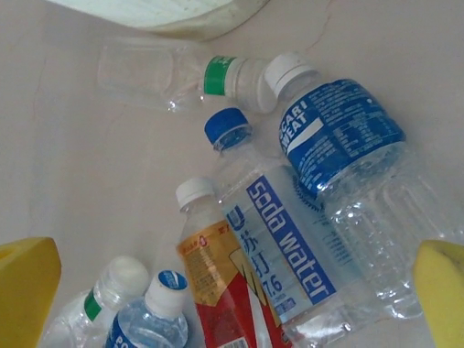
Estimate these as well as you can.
<question>Suppose the blue label near (347, 151) is rotated so it points at the red-labelled bottle near (215, 285). Does it then point right or left in the camera's view?</question>
<answer>left</answer>
<question>If this photo were rotated 180 degrees, which would then sit nearer the top edge, the blue label near (347, 151) or the red-labelled bottle near (215, 285)?</question>
<answer>the red-labelled bottle</answer>
<question>Counting the red-labelled bottle near (215, 285) and the blue label near (347, 151), how many lie further right in the image than the blue label near (347, 151): none or one?</question>
<answer>none</answer>
<question>Does a band rising from the image's bottom edge touch the blue label near (347, 151) before it touches the red-labelled bottle near (215, 285)?</question>
<answer>no</answer>
